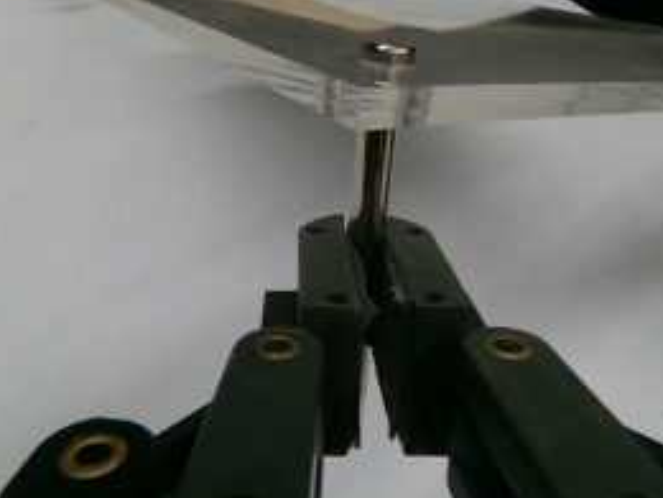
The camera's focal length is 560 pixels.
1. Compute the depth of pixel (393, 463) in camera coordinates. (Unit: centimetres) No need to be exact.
Approx. 19cm.
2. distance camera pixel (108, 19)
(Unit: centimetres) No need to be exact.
Approx. 32cm.
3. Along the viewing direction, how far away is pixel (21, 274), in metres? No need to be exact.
Approx. 0.20m.
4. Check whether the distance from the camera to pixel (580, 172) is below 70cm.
Yes.
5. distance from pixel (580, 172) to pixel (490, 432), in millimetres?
Approx. 314mm.
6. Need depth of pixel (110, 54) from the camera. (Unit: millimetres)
Approx. 298mm.
